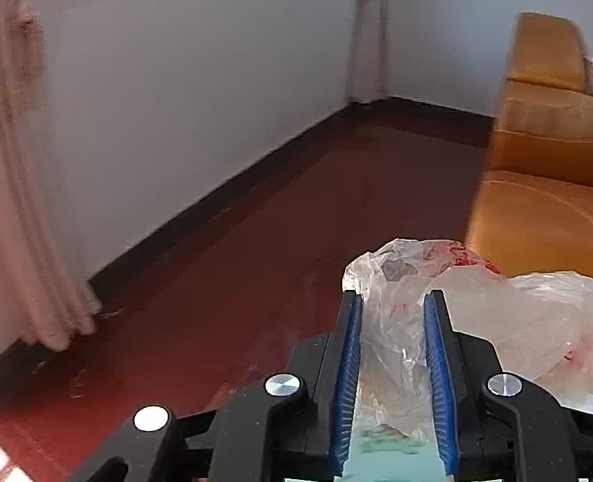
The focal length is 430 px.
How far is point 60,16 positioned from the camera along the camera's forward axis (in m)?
0.775

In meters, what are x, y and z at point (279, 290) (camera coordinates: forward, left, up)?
(1.310, 0.053, -0.149)

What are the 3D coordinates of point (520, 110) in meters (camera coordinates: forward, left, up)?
(1.083, -0.640, 0.375)

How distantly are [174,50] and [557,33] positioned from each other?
134.8 centimetres

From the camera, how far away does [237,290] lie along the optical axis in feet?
4.242

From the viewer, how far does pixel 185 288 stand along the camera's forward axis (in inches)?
50.57

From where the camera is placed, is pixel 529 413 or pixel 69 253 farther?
pixel 69 253

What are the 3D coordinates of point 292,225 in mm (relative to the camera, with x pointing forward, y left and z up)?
(1625, 16, 59)

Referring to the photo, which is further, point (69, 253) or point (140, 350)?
point (140, 350)

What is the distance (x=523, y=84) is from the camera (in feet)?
3.807

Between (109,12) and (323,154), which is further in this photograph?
(323,154)

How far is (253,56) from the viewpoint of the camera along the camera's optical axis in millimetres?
1515

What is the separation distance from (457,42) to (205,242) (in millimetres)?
1913

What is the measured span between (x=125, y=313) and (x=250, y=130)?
87.3 cm

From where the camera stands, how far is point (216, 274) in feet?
4.426

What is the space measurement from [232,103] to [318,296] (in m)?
0.762

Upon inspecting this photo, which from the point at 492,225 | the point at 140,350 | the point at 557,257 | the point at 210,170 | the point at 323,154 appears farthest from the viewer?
the point at 323,154

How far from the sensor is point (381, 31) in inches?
89.00

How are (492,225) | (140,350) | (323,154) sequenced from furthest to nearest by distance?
(323,154) > (140,350) > (492,225)

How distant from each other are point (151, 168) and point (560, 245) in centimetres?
112.2

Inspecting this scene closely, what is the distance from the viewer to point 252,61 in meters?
1.525

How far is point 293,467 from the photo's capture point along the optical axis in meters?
0.069

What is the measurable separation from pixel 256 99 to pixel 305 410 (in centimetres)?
167.3
